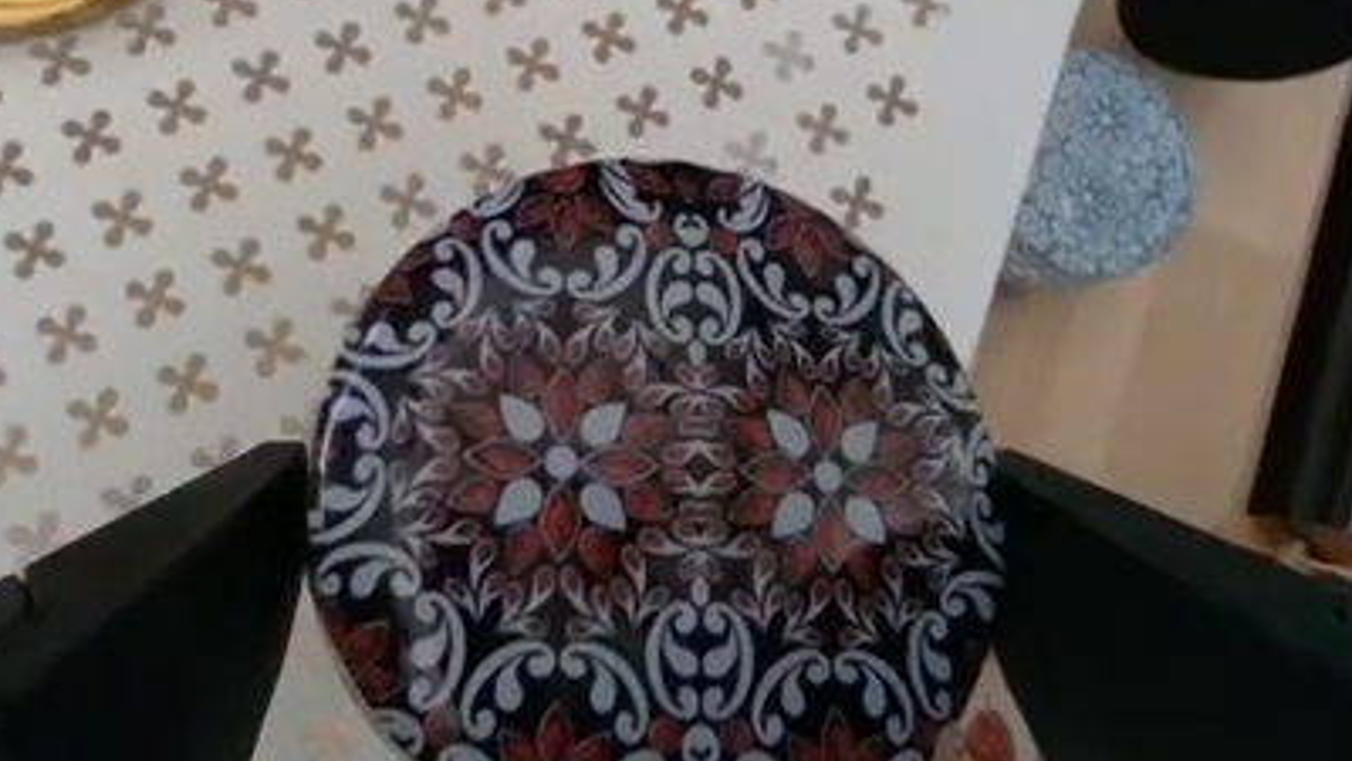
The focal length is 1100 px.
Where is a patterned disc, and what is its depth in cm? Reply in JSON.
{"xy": [660, 532], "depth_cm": 9.0}
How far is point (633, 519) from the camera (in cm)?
9.0
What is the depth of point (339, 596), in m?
0.086
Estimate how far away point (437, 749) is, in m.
0.083
